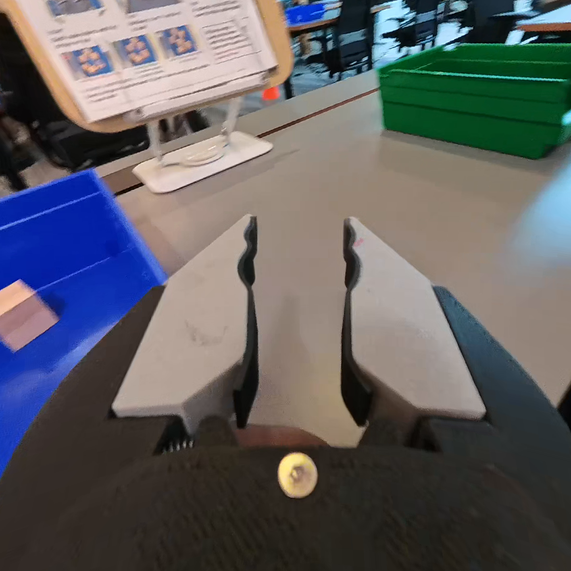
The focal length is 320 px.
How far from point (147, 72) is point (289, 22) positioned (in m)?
3.15

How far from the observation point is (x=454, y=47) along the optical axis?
56.3 cm

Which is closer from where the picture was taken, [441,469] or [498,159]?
[441,469]

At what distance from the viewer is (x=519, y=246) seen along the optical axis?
11.95 inches

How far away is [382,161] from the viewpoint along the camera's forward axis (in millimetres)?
477

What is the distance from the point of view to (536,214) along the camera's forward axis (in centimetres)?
33.1

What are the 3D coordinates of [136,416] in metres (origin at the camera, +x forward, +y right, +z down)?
(0.066, -0.028, 0.024)

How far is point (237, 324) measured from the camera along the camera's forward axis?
0.08 metres

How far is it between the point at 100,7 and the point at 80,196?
0.775 ft

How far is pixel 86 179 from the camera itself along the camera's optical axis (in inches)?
13.57

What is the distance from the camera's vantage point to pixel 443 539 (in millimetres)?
47

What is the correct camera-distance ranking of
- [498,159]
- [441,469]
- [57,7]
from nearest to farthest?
[441,469] < [57,7] < [498,159]

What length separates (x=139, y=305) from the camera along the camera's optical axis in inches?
3.51

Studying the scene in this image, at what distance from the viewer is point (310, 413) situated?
23.0 centimetres

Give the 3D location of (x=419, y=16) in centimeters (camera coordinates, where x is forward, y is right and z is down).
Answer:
(306.6, 143.5, -286.6)

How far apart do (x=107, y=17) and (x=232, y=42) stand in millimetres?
158

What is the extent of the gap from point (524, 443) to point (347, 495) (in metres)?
0.03

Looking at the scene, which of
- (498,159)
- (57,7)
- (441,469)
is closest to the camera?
(441,469)

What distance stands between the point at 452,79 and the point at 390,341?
50.4cm

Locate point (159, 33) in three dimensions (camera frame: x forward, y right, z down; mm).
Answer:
(395, -164, -330)

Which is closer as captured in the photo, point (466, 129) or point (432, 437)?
point (432, 437)

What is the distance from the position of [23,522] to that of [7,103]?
6.950 ft
